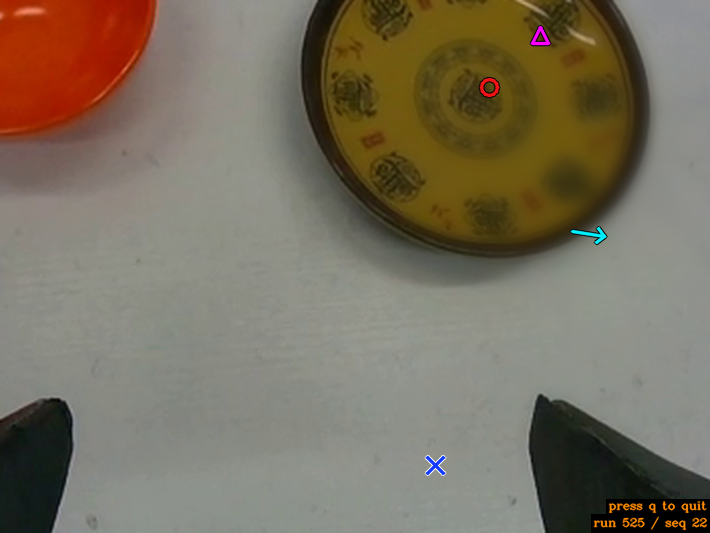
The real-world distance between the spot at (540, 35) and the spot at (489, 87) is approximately 37 mm.
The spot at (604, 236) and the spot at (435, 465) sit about 129 mm from each other.
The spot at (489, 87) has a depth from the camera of 349 mm.
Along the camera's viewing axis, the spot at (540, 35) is 360 mm out.
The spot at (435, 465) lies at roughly 328 mm from the camera.
